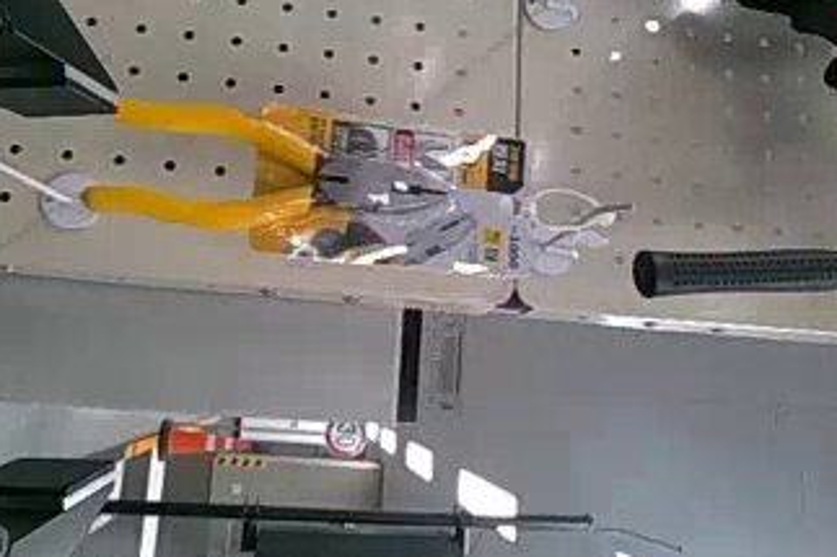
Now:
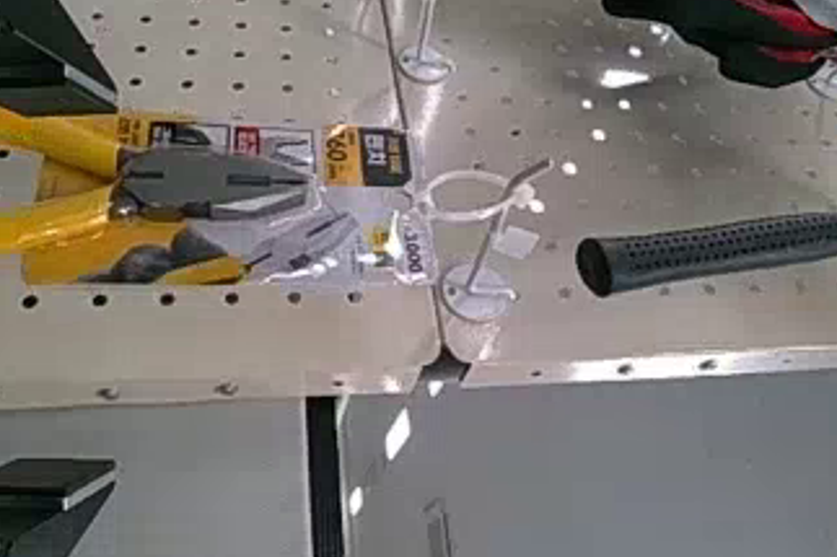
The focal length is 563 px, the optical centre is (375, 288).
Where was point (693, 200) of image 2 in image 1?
[757, 184]
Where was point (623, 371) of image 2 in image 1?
[647, 325]
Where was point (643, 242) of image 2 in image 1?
[688, 261]
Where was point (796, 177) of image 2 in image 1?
out of view
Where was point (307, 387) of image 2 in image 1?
[407, 305]
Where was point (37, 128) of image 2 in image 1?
[259, 131]
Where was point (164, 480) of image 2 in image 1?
[300, 355]
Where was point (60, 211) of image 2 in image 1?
[276, 201]
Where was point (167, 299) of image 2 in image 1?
hidden
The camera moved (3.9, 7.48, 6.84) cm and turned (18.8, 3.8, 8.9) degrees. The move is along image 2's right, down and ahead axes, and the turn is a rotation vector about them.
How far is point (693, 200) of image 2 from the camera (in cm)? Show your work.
Match in image 1: (757, 184)
Lens distortion: small
With the camera's turn undone = (757, 184) rotated by (-18.8, -3.8, -8.9) degrees = (692, 318)
Shift in y = 318 − 200 = 118 px
Pixels from centre = 318 − 288 = 30 px
Depth = (focal length × move down − pixels from centre × move ahead) ÷ shift = (563 × 7.48 − 30 × 6.84) ÷ 118 = (4211.24 − 205.2) ÷ 118 = 4006.04 ÷ 118 = 33.9 cm
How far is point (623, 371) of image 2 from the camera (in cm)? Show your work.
Match in image 1: (647, 325)
Lens distortion: small
With the camera's turn undone = (647, 325) rotated by (-18.8, -3.8, -8.9) degrees = (635, 474)
Shift in y = 474 − 371 = 103 px
Pixels from centre = 474 − 288 = 186 px
Depth = (focal length × move down − pixels from centre × move ahead) ÷ shift = (563 × 7.48 − 186 × 6.84) ÷ 103 = (4211.24 − 1272.24) ÷ 103 = 2939 ÷ 103 = 28.5 cm
